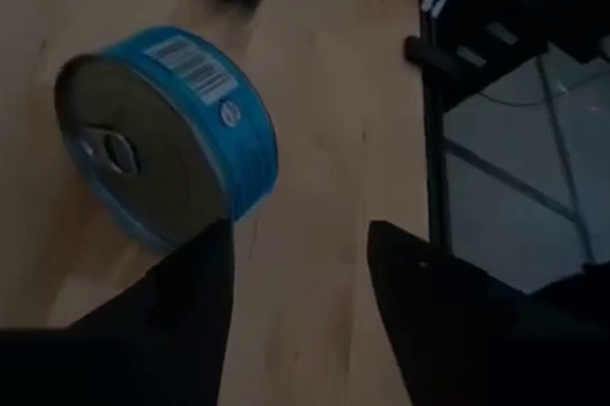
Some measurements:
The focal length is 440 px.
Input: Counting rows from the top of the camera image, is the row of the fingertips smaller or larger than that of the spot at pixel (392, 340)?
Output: smaller
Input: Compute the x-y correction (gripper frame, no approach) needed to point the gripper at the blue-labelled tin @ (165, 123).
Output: 0.040 meters left / 0.023 meters up
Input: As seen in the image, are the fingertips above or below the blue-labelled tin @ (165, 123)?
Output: below
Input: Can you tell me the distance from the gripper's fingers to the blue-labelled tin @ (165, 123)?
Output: 0.055 meters
